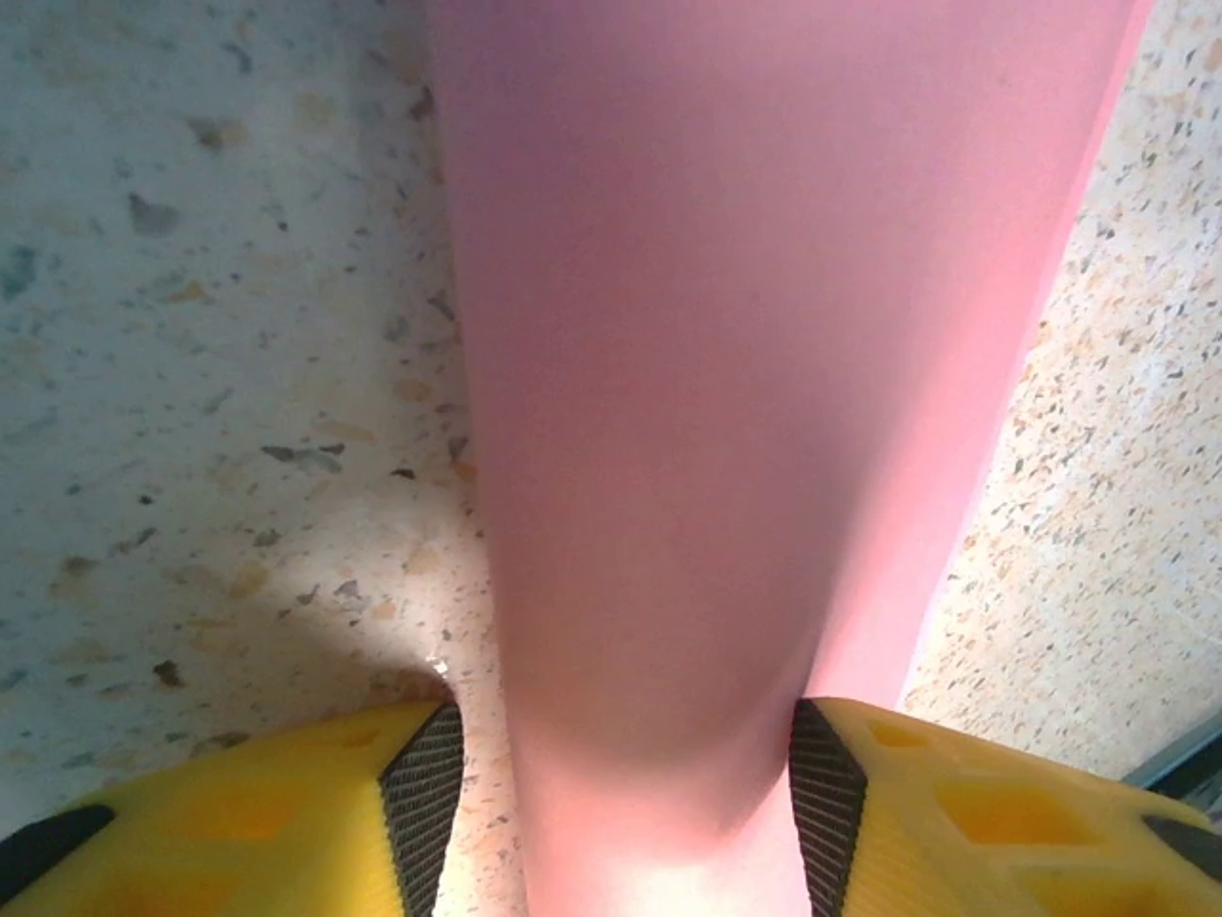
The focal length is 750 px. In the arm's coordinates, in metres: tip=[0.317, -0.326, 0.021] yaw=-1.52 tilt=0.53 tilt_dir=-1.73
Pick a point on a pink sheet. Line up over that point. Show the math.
Pink sheet: at (760, 234)
Where the gripper would land: (593, 689)
Offset right in the image: about 0.021 m
Offset up in the image: about 0.057 m
Image right, in the arm's axes = (cos(yaw), sin(yaw)) = (cos(-1.52), sin(-1.52)) = (0.051, -0.999)
Image up, in the arm's axes = (-sin(yaw), cos(yaw)) = (0.999, 0.051)
Move = offset right * image right + offset up * image up = 0.021 * (0.051, -0.999) + 0.057 * (0.999, 0.051) = (0.058, -0.018) m
Goal = tip + move = (0.317, -0.326) + (0.058, -0.018) = (0.375, -0.344) m
Distance to move = sqrt(0.058^2 + (-0.018)^2) = 0.061 m
Already lined up (within 0.02 m)? 0.061 >= 0.02, so no
